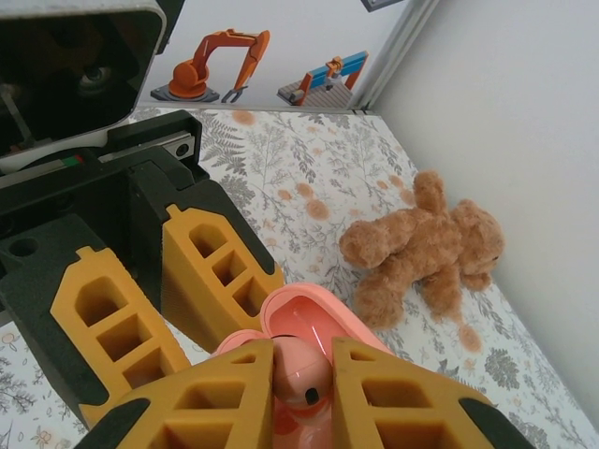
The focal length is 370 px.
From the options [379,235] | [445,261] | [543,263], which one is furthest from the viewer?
[543,263]

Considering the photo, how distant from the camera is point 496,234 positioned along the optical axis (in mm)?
546

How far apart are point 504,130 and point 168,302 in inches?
25.83

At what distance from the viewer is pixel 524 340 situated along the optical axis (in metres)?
0.57

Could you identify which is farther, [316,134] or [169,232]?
[316,134]

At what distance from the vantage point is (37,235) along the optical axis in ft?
0.32

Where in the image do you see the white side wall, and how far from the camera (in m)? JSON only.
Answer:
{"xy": [309, 28], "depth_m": 0.662}

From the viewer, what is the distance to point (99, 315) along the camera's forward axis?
0.10 m

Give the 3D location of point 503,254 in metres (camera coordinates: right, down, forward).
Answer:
(0.359, 0.055, 0.650)

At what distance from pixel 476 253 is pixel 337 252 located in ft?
0.67

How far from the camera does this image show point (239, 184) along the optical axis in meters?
0.55

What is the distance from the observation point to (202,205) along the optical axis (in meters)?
0.12

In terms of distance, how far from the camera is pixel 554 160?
1.849 ft

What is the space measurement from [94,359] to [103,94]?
6.5 centimetres

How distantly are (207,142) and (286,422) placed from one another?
53.4cm

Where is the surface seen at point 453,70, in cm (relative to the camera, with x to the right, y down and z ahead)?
(29.1, -29.2, 69.7)

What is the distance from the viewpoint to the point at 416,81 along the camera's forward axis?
0.78m

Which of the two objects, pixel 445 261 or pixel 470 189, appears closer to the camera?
pixel 445 261
